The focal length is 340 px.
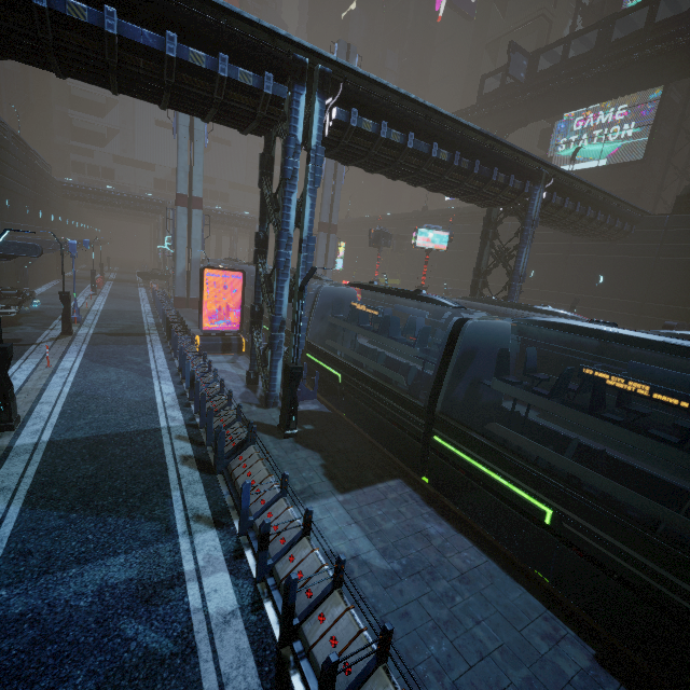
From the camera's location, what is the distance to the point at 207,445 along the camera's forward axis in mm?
10336

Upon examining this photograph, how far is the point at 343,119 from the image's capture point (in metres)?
12.2

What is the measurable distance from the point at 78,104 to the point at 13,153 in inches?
2639

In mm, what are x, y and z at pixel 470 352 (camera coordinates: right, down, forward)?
(3382, 189, 9289)

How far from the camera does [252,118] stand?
1141 cm

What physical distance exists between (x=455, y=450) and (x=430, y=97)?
73037mm

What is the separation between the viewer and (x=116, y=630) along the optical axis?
5.24 meters

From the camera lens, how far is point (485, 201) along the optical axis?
60.1ft

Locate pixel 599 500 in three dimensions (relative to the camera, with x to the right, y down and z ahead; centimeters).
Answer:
(562, 343, 761)

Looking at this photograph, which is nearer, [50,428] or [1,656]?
[1,656]

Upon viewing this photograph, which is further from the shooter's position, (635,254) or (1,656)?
(635,254)

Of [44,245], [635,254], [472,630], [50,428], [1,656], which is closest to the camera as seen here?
[1,656]

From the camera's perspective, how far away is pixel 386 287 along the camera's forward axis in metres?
13.0

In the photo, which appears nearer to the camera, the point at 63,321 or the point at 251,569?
the point at 251,569

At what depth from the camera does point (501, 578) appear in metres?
7.04

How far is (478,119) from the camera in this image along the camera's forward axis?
37.8 m

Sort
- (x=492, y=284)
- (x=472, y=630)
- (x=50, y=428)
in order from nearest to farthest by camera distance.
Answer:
(x=472, y=630) → (x=50, y=428) → (x=492, y=284)

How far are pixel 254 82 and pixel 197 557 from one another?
12673 mm

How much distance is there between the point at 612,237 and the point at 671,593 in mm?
27250

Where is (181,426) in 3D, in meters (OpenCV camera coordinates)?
(-5.40, 2.69, 11.41)

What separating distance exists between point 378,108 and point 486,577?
571 inches

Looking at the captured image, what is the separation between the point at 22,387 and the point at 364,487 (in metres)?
13.2

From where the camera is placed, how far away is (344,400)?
1361 centimetres
